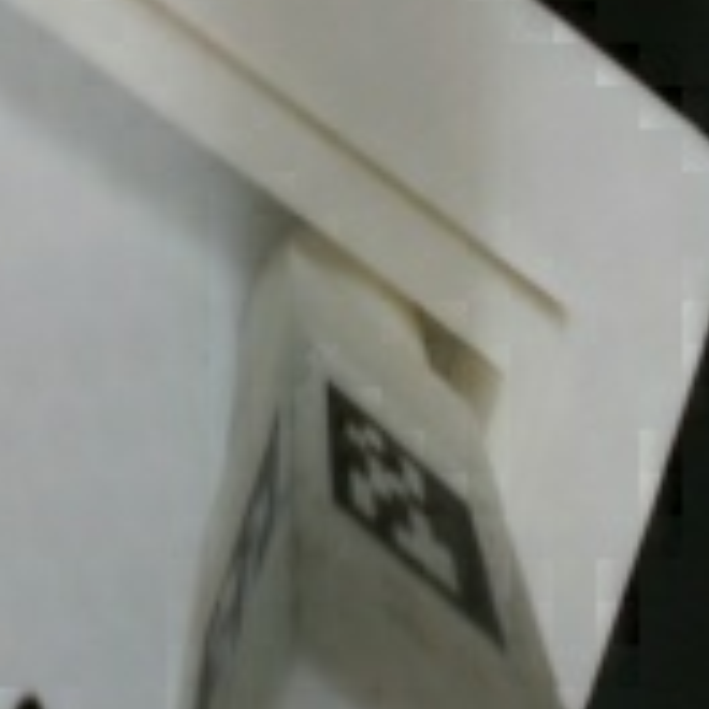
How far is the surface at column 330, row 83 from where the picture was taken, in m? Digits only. 0.116
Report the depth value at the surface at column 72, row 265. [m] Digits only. 0.145
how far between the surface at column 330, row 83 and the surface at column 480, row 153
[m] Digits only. 0.022
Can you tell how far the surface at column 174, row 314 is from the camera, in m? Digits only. 0.148
